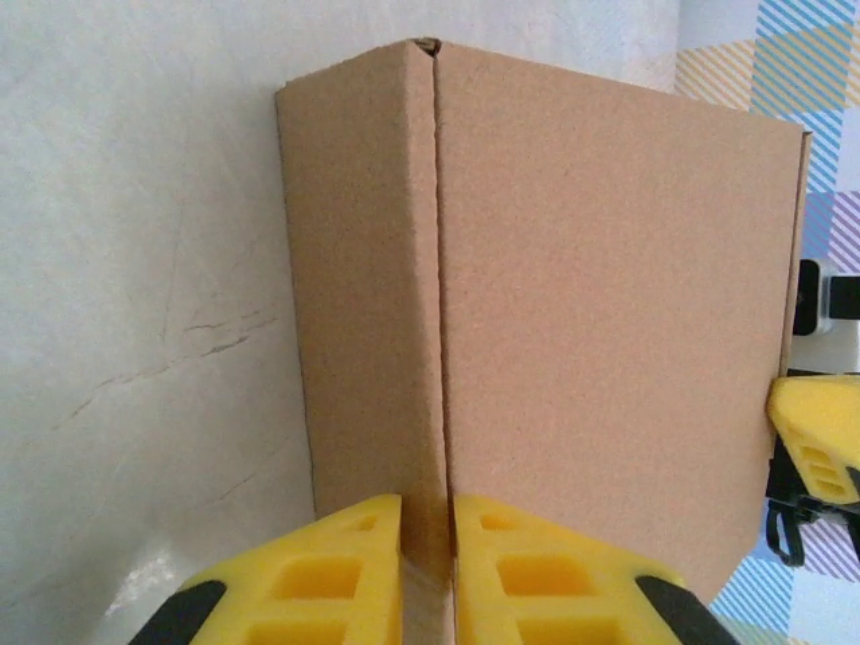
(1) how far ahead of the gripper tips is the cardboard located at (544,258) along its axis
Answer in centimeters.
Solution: 2.4 cm
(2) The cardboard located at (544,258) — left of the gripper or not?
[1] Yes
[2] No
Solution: [2] No
